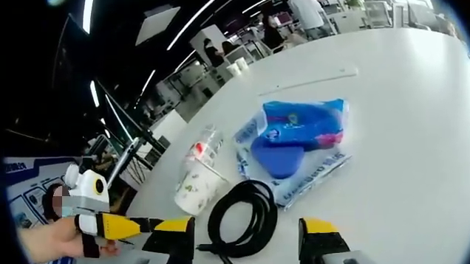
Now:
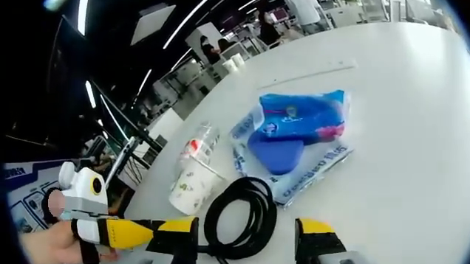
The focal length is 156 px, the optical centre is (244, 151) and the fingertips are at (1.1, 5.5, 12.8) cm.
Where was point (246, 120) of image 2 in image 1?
[249, 125]
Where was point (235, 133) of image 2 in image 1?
[238, 137]
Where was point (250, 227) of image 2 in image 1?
[252, 227]
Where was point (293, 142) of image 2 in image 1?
[294, 148]
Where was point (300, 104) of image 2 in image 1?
[301, 111]
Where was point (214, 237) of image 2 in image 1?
[217, 236]
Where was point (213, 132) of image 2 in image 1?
[217, 136]
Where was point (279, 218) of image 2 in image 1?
[279, 219]
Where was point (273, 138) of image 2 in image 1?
[276, 143]
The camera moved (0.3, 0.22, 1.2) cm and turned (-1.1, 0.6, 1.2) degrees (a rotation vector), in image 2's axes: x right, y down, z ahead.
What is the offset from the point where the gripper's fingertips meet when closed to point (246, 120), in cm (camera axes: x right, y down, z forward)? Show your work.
Match in image 1: (249, 125)
Lens distortion: small
Corrected for the turn = (249, 125) rotated by (1.1, -0.6, -1.2) degrees = (247, 122)
Parallax in y = 122 - 120 = 2 px, too small to triangulate
Estimated depth ≈ 29.9 cm
Right of the camera ≈ 0.4 cm
Down from the camera ≈ -6.1 cm
Offset = (right, down, depth) - fingertips = (0.4, -6.1, 29.9) - (1.1, 5.5, 12.8) = (-0.7, -11.6, 17.1) cm
Would the fingertips close on that exact spot? no
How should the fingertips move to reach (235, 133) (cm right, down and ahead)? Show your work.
Match in image 1: (238, 137)
Lens distortion: small
Corrected for the turn = (238, 137) rotated by (1.1, -0.6, -1.2) degrees = (236, 134)
Parallax in x = 236 - 235 = 1 px, too small to triangulate
Estimated depth ≈ 30.5 cm
Right of the camera ≈ -1.8 cm
Down from the camera ≈ -3.7 cm
Offset = (right, down, depth) - fingertips = (-1.8, -3.7, 30.5) - (1.1, 5.5, 12.8) = (-2.9, -9.2, 17.7) cm
Would the fingertips close on that exact spot? no
